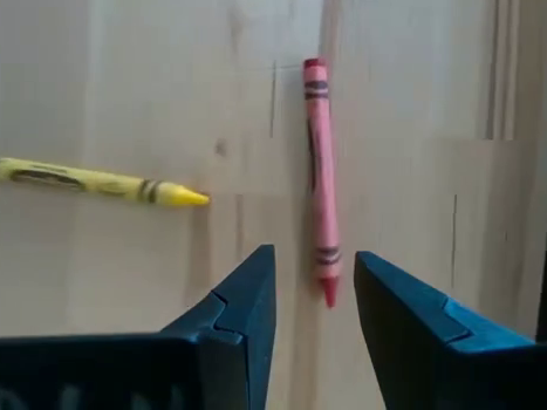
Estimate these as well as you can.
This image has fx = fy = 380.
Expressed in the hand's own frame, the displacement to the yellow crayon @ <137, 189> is 7 cm to the left, 1 cm up and 5 cm forward.
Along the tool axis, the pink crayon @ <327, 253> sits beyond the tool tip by 4 cm.
